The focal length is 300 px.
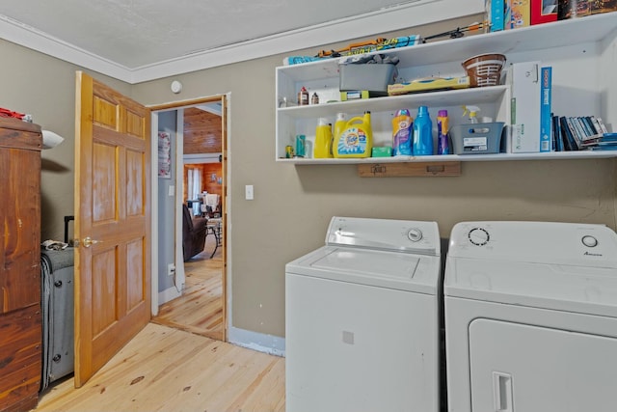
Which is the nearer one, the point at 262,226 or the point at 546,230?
the point at 546,230

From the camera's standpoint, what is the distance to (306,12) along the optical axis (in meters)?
1.78

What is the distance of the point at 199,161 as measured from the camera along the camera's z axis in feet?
31.5

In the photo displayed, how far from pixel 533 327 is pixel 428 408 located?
1.48 feet

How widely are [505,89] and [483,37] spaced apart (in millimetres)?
260

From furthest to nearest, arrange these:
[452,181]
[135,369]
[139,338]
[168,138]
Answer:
[168,138] > [139,338] > [135,369] > [452,181]

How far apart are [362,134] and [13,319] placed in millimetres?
2022

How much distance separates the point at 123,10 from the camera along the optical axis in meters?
1.75

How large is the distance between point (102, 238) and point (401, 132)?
1.97 metres

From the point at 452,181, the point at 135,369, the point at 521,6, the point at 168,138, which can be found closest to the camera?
the point at 521,6

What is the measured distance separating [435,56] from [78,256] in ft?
7.44

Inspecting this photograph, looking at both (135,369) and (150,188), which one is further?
(150,188)

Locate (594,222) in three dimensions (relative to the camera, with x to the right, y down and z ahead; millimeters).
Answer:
(1361, 78, 1438)

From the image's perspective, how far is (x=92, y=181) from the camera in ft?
6.09

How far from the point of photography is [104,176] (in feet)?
6.55

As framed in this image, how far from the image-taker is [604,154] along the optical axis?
49.1 inches

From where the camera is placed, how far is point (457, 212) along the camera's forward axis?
1.67 m

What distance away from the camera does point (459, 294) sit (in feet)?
3.30

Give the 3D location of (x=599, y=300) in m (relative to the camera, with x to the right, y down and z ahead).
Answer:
(0.85, 0.28, 0.88)

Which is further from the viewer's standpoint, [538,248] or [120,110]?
[120,110]

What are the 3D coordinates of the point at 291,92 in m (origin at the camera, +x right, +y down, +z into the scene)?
(-0.11, -0.74, 1.96)

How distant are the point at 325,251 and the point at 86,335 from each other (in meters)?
1.53

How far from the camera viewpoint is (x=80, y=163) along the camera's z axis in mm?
1759
